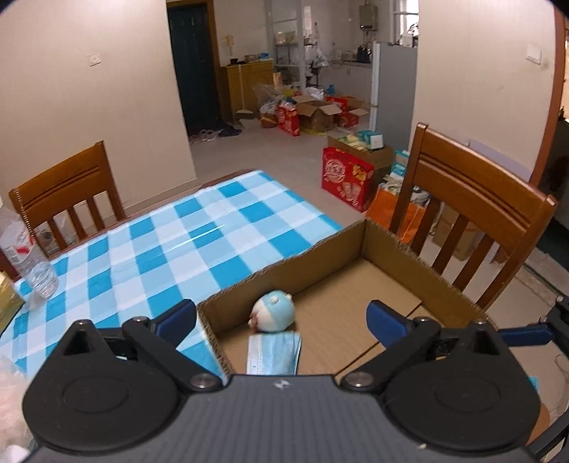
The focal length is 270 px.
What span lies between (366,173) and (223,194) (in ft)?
3.974

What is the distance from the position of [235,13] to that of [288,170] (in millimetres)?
2720

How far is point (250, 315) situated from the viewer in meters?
0.282

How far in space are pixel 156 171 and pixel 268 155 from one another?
110.2 cm

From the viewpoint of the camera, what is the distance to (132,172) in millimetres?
1722

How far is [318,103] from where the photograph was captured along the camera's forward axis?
9.357 feet

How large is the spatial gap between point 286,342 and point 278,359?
0.026m

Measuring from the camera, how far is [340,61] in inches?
147.16

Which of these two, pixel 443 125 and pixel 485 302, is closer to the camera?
pixel 485 302

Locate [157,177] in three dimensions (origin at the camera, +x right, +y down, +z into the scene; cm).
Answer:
(-96.7, -47.7, 186.6)

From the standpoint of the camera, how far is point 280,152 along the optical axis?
2561 mm

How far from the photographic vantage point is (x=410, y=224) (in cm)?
141.1

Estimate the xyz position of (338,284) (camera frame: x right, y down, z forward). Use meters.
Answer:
(0.076, 0.061, 0.348)

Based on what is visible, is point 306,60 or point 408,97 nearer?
point 408,97

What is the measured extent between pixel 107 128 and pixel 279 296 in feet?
6.135

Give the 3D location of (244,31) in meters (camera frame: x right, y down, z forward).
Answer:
(-0.538, -2.984, 2.936)

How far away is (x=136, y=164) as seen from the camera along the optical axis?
1.715 metres

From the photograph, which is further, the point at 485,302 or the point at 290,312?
the point at 485,302

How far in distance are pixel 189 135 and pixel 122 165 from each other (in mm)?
1675

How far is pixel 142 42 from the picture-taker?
124.2 cm

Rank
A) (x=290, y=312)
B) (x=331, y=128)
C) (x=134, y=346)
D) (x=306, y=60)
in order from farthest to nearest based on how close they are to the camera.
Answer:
(x=306, y=60) > (x=331, y=128) > (x=290, y=312) > (x=134, y=346)

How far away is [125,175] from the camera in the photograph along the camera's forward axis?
5.569ft

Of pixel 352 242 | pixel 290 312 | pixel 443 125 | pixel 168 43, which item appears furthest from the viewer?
pixel 168 43
